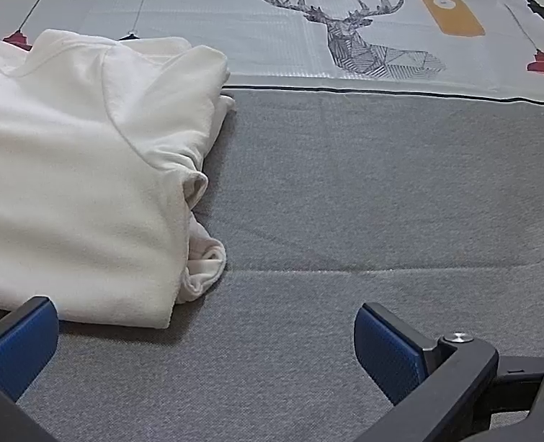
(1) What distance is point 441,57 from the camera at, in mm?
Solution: 530mm
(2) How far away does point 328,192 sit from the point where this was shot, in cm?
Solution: 38.7cm
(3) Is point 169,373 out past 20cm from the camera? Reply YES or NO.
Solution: YES
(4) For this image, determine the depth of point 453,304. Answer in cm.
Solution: 32.9cm
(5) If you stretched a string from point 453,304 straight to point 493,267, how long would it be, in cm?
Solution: 4.8cm
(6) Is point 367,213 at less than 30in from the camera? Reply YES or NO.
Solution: YES
